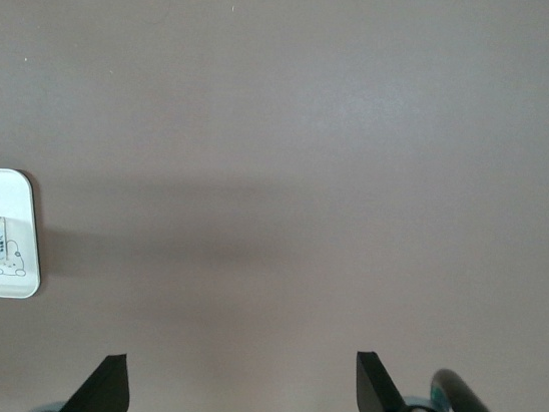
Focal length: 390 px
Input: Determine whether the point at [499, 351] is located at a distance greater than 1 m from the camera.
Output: No.
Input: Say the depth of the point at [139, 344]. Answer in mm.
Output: Looks like 660 mm.
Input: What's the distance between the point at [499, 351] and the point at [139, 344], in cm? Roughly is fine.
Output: Straight line: 60 cm.
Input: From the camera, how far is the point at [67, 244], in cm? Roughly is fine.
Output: Estimated at 64 cm.
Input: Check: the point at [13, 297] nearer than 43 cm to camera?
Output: No.
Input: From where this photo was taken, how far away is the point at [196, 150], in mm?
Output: Somewhere near 595 mm.
